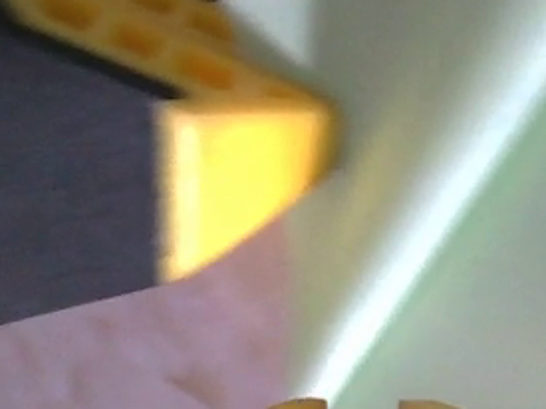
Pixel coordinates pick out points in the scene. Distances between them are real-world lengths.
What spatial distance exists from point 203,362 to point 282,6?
9.2 cm

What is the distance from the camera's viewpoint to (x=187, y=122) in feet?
0.390

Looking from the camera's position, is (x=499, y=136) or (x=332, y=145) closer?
(x=499, y=136)

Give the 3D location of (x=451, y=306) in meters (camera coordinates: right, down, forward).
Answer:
(0.032, 0.018, 0.138)

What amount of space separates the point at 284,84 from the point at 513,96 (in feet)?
0.135

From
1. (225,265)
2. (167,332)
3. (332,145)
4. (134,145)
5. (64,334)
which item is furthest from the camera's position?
(64,334)

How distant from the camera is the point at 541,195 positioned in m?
0.121

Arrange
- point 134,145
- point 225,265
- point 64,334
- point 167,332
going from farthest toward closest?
1. point 64,334
2. point 167,332
3. point 225,265
4. point 134,145

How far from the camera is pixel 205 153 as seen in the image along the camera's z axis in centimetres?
12.3

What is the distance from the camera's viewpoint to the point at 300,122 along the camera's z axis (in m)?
0.136

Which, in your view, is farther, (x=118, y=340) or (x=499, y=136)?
(x=118, y=340)

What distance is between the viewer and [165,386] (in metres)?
0.214

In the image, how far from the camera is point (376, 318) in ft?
0.500

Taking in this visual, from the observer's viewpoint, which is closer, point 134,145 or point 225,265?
point 134,145

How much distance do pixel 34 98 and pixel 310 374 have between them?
8.5 cm

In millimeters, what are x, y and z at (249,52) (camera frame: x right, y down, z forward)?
(-4, -28, 146)

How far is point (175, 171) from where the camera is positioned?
12.4cm

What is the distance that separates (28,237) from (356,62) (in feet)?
0.210

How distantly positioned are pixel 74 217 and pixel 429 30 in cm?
6.6

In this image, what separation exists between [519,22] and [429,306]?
0.177ft

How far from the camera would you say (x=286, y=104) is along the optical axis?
0.442 feet

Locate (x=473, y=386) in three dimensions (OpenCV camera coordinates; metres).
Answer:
(0.036, 0.032, 0.138)

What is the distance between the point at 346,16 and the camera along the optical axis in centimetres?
14.3
